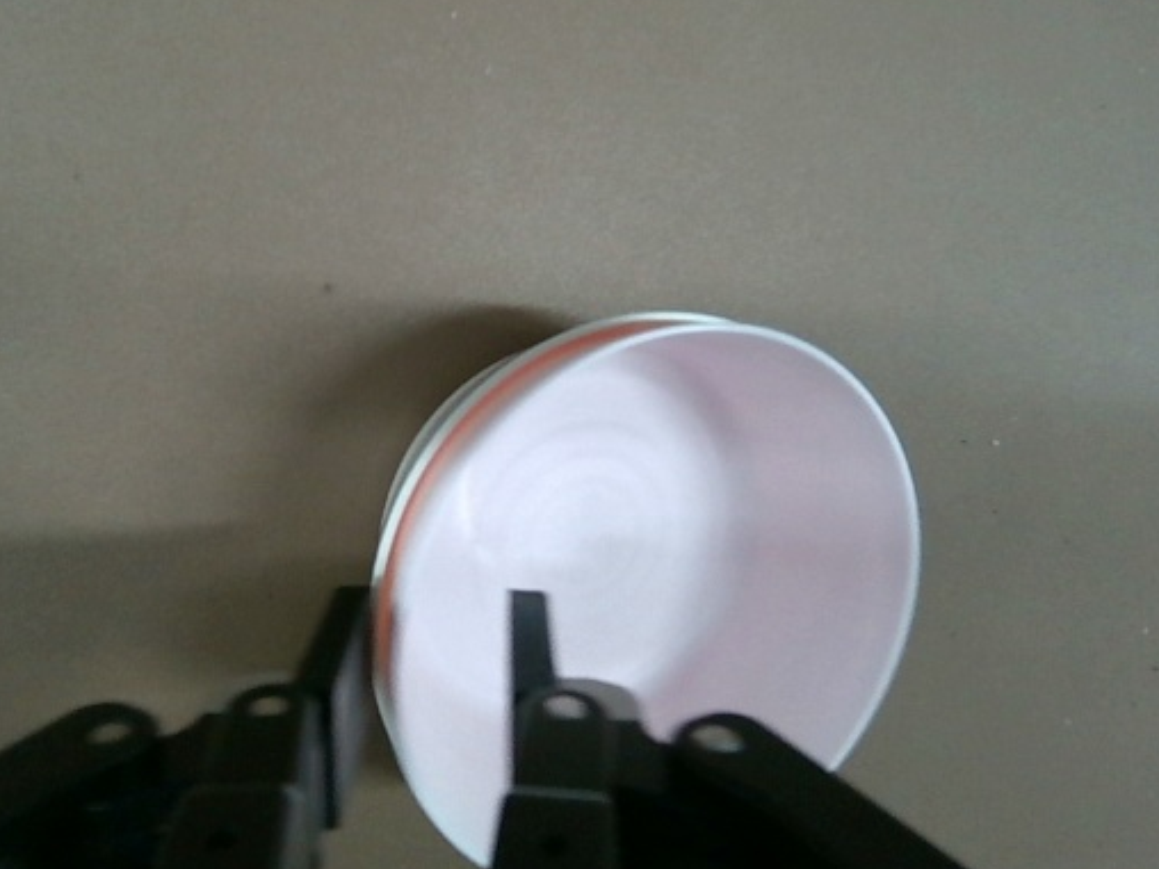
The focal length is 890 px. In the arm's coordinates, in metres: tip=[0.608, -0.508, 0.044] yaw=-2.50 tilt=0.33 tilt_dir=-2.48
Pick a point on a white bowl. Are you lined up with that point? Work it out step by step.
White bowl: pixel (687, 475)
Spot straight below the gripper: (410, 628)
Offset right in the image ≈ 0.069 m
Offset up in the image ≈ 0.026 m
Image right, in the arm's axes = (cos(yaw), sin(yaw)) = (cos(-2.50), sin(-2.50)) = (-0.801, -0.598)
Image up, in the arm's axes = (-sin(yaw), cos(yaw)) = (0.598, -0.801)
Move = offset right · image right + offset up · image up = 0.069 · (-0.801, -0.598) + 0.026 · (0.598, -0.801) = (-0.040, -0.062) m
Target = tip + move = (0.608, -0.508) + (-0.040, -0.062) = (0.568, -0.570) m
Distance to move = √((-0.040)² + (-0.062)²) = 0.074 m
Lined up (within 0.02 m)? 0.074 ≥ 0.02, so no
